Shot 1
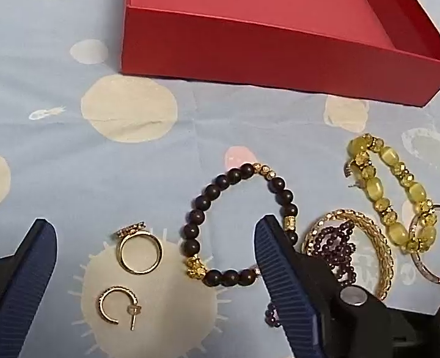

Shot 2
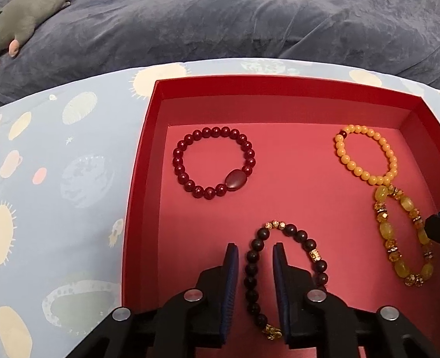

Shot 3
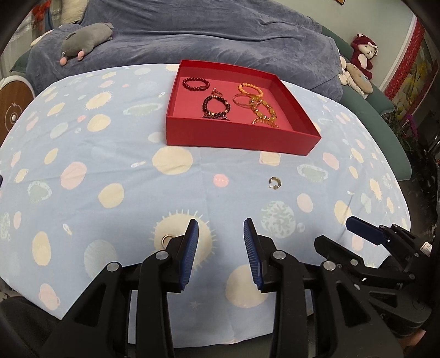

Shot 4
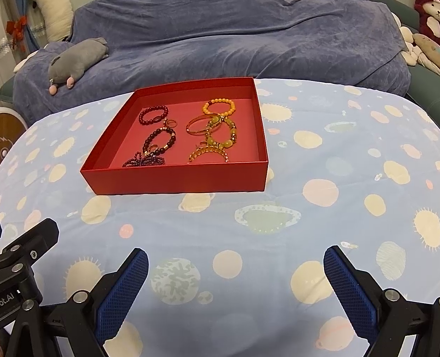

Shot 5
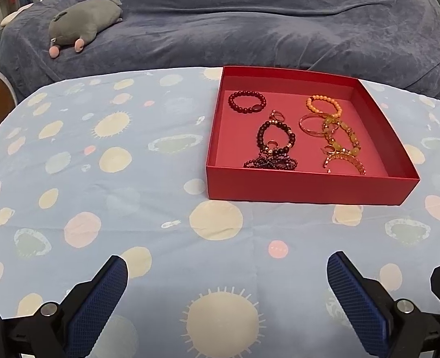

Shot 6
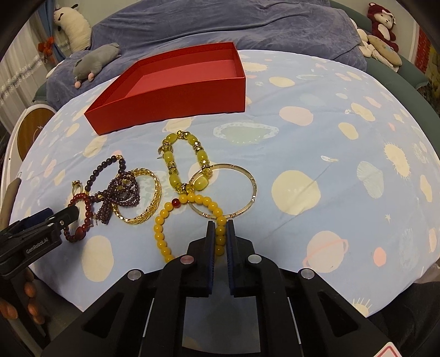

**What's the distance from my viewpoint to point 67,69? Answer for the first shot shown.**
about 20.2 centimeters

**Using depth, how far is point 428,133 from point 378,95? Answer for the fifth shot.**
about 13.6 centimeters

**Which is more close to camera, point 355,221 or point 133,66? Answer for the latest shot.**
point 355,221

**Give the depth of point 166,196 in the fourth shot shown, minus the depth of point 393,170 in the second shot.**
10.4 centimeters

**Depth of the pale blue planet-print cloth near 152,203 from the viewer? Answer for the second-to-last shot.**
about 26.6 centimeters

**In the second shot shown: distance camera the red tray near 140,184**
about 12.3 centimeters

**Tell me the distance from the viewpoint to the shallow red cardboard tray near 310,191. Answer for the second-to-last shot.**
about 24.2 centimeters

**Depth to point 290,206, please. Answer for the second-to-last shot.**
about 25.8 centimeters

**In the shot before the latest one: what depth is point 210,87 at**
about 42.8 centimeters

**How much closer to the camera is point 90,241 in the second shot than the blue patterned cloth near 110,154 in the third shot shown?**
5.3 centimeters

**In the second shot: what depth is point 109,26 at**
about 51.9 centimeters

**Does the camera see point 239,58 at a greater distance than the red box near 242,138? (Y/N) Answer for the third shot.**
Y

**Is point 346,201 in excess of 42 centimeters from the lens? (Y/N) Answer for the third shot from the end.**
N

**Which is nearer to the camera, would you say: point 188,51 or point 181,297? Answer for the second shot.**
point 181,297

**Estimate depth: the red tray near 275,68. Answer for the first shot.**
about 21.8 centimeters

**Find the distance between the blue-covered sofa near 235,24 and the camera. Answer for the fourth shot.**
about 100.4 centimeters

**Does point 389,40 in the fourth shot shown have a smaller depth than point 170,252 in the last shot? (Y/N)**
N

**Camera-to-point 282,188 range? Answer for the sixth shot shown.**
about 14.3 centimeters

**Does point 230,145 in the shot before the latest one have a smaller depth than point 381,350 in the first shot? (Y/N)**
N

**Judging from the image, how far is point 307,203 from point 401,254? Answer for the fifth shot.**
about 12.5 centimeters

